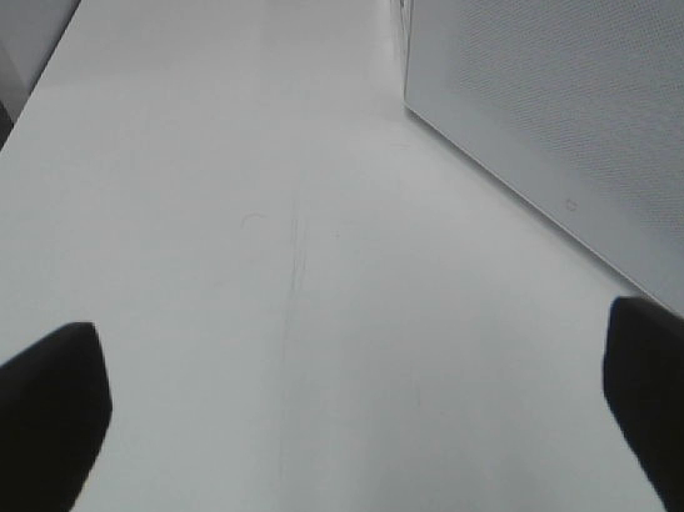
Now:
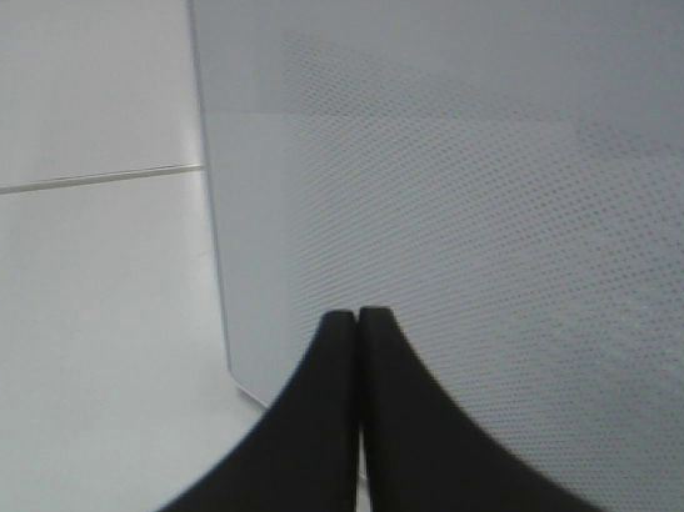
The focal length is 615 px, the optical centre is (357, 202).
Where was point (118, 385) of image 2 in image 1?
[336, 101]
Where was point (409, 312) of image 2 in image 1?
[515, 52]
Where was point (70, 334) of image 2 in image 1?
[307, 71]
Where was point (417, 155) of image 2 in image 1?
out of view
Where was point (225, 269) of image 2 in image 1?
[413, 29]
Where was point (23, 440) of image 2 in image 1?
[286, 119]
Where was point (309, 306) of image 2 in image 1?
[460, 52]
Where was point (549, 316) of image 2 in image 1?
[583, 48]
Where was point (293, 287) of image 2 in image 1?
[452, 40]
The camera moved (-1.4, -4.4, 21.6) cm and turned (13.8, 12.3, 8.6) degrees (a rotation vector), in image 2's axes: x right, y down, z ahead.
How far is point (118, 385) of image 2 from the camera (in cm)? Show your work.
Same point in image 1: (336, 101)
Lens distortion: small
With the camera's turn undone = (336, 101) rotated by (-13.8, -12.3, -8.6) degrees = (197, 264)
Disparity in y = 264 − 385 = -121 px
Pixels from centre = 264 − 202 = 62 px
Depth = (focal length × move down − pixels from centre × move ahead) ÷ disparity = (615 × (-4.4) − 62 × 21.6) ÷ (-121) = (-2706 − 1339.2) ÷ (-121) = -4045.2 ÷ (-121) = 33.4 cm
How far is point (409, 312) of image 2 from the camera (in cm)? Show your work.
Same point in image 1: (515, 52)
Lens distortion: small
With the camera's turn undone = (515, 52) rotated by (-13.8, -12.3, -8.6) degrees = (365, 194)
Disparity in y = 194 − 312 = -118 px
Pixels from centre = 194 − 202 = -8 px
Depth = (focal length × move down − pixels from centre × move ahead) ÷ disparity = (615 × (-4.4) − (-8) × 21.6) ÷ (-118) = (-2706 − (-172.8)) ÷ (-118) = -2533.2 ÷ (-118) = 21.5 cm
